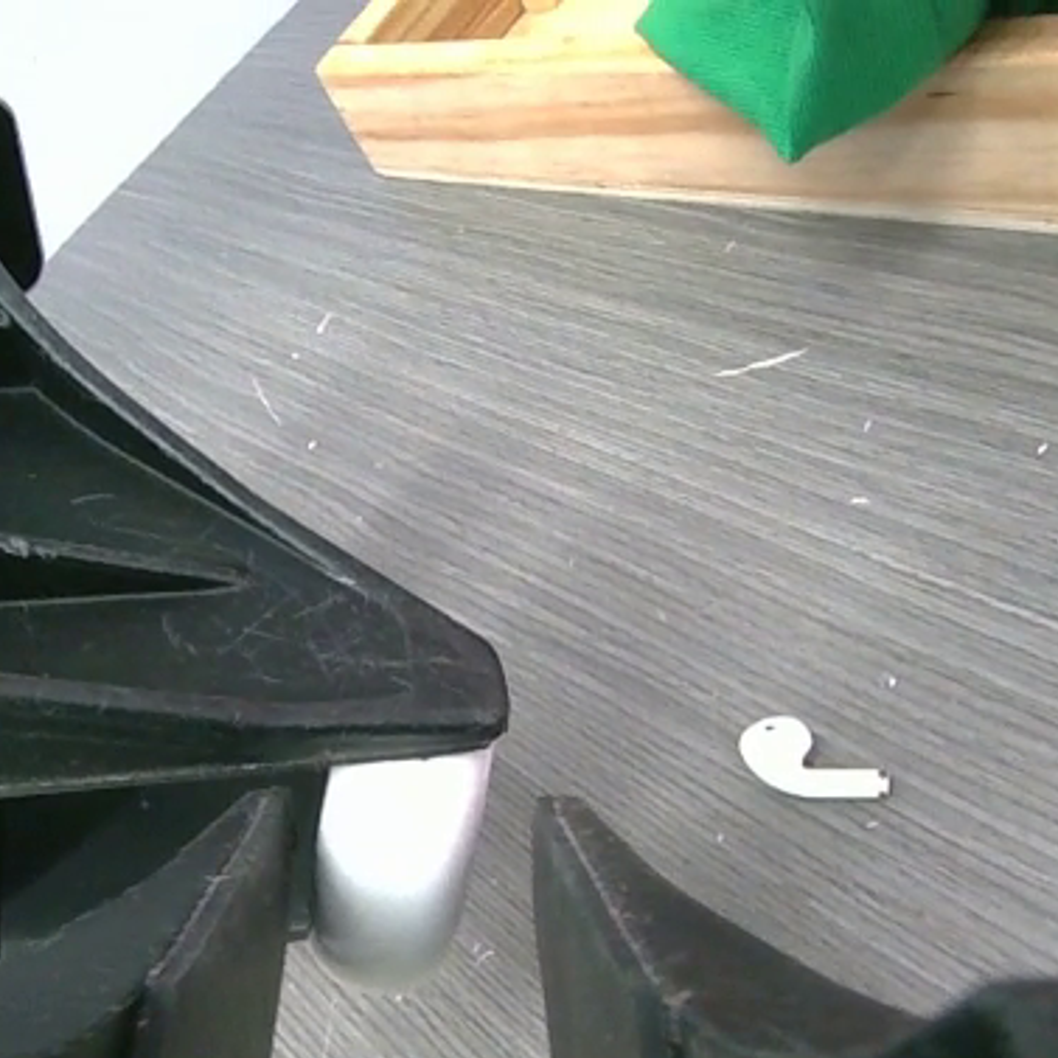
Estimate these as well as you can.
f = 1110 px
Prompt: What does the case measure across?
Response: The width of the case is 1.8 cm.

